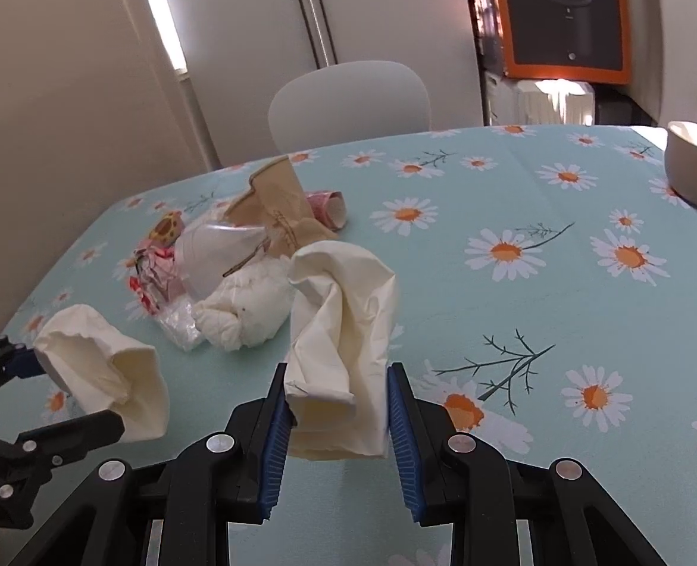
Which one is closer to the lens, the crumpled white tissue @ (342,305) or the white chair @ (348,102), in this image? The crumpled white tissue.
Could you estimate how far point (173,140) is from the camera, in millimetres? 798 millimetres.
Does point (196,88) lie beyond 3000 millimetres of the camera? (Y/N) N.
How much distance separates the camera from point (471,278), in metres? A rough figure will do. 0.24 metres.
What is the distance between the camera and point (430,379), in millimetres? 192 millimetres.
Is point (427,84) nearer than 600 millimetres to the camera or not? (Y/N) N.
